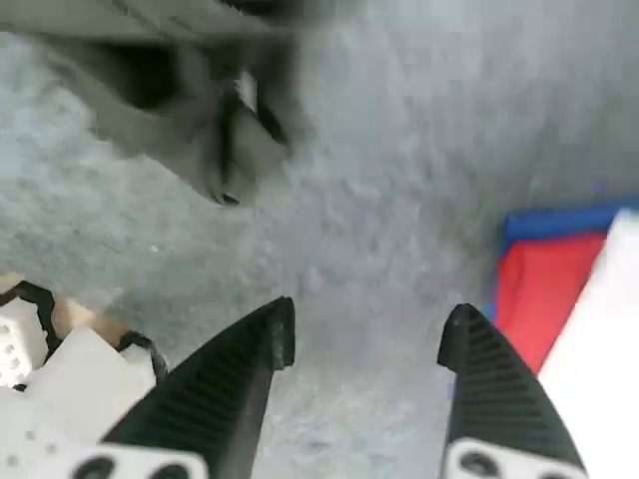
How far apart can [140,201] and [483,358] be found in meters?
0.153

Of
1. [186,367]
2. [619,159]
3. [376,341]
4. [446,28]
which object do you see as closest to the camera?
[186,367]

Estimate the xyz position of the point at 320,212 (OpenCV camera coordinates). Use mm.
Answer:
(-4, -12, 198)

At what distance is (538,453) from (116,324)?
0.645ft

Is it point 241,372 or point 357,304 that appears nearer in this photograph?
point 241,372

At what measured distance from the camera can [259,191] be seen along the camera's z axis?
192 mm

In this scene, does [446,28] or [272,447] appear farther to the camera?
[272,447]

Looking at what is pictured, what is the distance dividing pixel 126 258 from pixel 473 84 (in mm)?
166

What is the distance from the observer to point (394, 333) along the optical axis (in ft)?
0.746

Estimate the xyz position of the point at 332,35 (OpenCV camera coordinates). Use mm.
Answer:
(1, -77, 169)

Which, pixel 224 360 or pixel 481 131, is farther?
pixel 481 131

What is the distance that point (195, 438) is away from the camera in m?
0.081

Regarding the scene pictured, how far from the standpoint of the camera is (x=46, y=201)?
192mm

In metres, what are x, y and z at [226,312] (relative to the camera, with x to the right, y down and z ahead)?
(-0.050, 0.035, 0.217)

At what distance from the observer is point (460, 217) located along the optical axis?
0.665ft

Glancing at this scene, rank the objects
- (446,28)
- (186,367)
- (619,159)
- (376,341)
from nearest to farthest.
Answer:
(186,367)
(446,28)
(619,159)
(376,341)

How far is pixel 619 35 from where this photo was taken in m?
0.172

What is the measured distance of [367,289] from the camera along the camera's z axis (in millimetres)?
216

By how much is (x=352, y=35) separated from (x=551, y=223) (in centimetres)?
11.4

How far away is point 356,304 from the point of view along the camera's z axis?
0.219 meters

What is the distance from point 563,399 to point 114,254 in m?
0.202

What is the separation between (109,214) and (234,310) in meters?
0.070

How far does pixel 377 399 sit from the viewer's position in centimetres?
24.5
